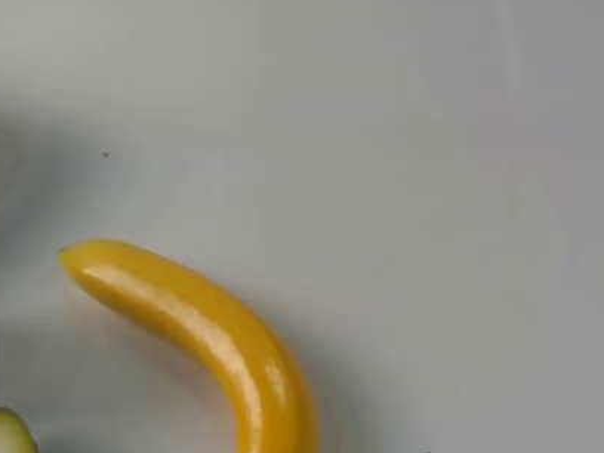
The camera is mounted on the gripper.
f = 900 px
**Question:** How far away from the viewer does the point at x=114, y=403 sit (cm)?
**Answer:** Roughly 42.4 centimeters

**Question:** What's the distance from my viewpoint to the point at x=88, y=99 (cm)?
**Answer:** Roughly 56.8 centimeters

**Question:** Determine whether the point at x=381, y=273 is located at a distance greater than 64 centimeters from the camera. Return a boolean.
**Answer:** False

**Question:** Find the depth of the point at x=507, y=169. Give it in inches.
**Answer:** Roughly 20.5 inches

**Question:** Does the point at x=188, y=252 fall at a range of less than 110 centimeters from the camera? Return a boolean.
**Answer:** True

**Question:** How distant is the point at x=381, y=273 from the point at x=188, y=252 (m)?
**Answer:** Roughly 0.104 meters

